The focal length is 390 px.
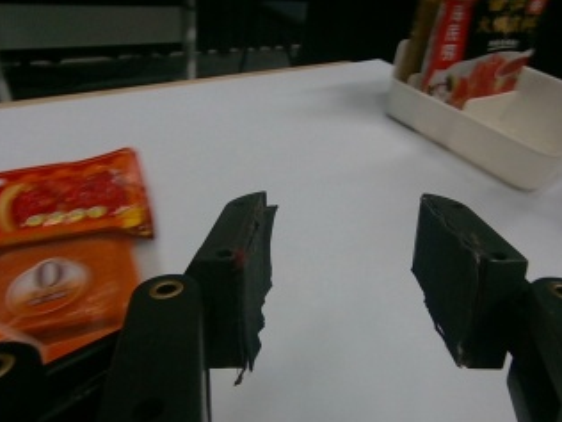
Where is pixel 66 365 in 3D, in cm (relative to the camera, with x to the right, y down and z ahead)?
(-3.4, 2.5, 6.3)

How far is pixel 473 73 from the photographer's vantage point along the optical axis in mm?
440

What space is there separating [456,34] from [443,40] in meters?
0.014

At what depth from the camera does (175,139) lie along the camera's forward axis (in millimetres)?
384

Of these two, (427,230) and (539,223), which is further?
(539,223)

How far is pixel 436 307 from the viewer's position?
88mm

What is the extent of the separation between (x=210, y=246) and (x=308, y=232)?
22.8 centimetres

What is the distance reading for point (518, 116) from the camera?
1.586 ft

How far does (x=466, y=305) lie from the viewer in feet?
0.245

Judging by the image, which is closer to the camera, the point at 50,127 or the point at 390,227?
the point at 390,227

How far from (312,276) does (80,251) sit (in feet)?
0.471

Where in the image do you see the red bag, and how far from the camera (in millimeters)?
(38,200), 273 millimeters

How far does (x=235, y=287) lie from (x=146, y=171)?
28.6 cm

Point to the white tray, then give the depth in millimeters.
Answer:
[545,132], 465 millimeters

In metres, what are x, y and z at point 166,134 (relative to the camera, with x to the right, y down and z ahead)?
(-0.112, -0.075, 0.389)

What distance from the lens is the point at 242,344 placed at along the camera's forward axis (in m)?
0.079

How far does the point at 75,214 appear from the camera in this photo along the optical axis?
0.881 feet

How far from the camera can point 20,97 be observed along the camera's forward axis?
66.44 inches

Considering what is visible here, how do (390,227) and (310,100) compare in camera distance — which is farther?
(310,100)
